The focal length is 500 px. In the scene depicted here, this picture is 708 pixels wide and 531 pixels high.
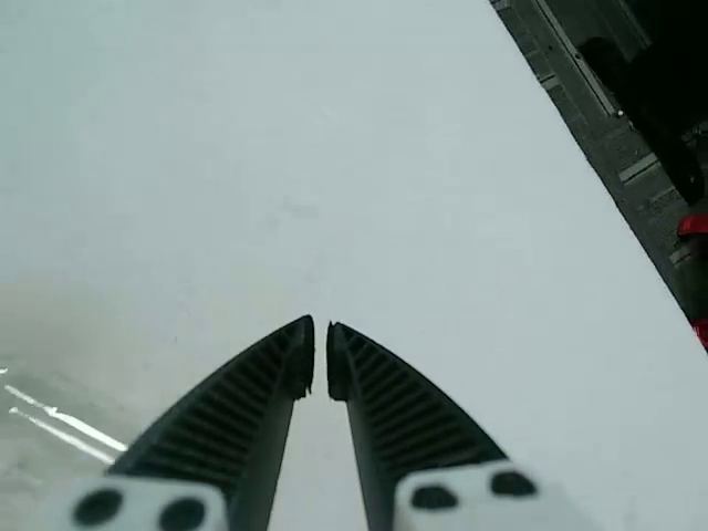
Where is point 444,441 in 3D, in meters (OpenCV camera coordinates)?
(0.014, 0.032, 0.091)

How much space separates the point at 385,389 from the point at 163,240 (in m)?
0.230

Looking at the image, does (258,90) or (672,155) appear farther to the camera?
(672,155)

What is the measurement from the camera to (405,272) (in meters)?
0.320

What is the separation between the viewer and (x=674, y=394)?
341mm

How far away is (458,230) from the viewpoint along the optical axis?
0.335 metres

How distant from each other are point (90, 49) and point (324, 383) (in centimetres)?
25.5

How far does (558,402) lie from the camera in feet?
1.060

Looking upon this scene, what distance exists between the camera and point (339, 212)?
0.320 m

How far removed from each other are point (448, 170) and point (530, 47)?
125.3 cm

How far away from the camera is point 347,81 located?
1.128 feet

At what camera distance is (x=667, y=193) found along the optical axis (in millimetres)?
1373

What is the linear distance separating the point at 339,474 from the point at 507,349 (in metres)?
0.131

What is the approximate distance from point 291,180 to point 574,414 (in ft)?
0.776

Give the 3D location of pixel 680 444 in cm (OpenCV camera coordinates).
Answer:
(21.1, 11.9, 33.3)

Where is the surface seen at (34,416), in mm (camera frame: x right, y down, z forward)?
(-173, 79, 262)

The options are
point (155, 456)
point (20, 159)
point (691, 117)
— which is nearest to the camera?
point (155, 456)

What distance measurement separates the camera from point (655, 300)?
35.6 cm

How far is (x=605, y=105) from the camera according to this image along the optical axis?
1.399 metres

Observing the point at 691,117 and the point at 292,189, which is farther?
the point at 691,117

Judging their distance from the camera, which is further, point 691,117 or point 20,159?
point 691,117

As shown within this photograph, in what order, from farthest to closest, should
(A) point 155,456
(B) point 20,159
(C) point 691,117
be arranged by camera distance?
(C) point 691,117 → (B) point 20,159 → (A) point 155,456

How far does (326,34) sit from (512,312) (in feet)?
0.753
